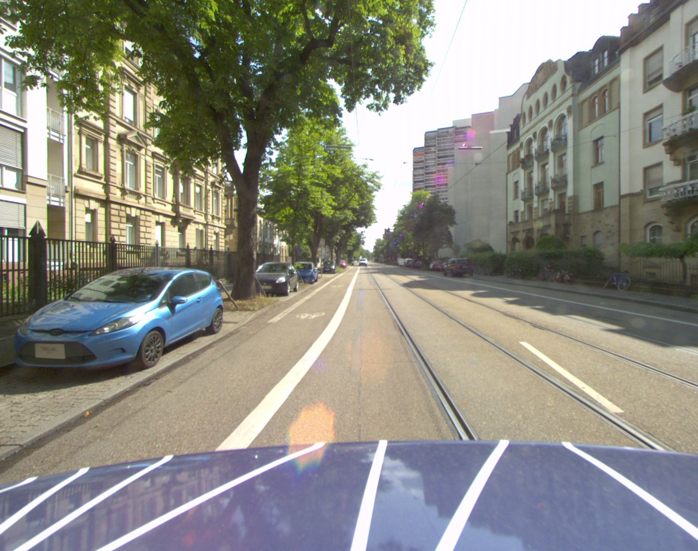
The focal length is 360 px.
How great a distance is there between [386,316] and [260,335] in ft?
11.6

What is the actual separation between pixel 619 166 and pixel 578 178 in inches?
178

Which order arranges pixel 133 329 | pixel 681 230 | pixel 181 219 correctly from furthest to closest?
pixel 181 219 → pixel 681 230 → pixel 133 329

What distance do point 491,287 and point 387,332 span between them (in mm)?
14044

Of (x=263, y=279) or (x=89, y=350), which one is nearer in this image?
(x=89, y=350)

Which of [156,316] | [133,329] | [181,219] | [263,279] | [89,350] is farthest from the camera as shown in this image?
[181,219]

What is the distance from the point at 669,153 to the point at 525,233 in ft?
52.0

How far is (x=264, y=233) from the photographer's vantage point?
5190 cm

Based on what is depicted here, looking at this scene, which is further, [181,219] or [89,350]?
[181,219]

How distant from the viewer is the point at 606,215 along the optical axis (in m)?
24.5

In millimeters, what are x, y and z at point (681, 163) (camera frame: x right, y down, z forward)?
(18348, -6153, 17741)

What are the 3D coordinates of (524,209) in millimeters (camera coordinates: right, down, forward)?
(19234, -7171, 36919)

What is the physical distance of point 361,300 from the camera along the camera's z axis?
559 inches

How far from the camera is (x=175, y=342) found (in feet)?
21.6

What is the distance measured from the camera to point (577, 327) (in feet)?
26.6

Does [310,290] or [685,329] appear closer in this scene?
[685,329]

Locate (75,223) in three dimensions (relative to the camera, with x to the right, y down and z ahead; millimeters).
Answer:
(-13167, -2563, 18834)

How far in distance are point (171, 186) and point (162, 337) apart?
24.7m

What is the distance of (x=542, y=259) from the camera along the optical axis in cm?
2305

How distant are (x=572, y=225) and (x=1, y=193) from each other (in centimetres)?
3440

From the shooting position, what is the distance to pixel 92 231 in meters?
20.2

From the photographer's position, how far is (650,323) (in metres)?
8.60

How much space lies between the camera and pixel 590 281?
63.0ft
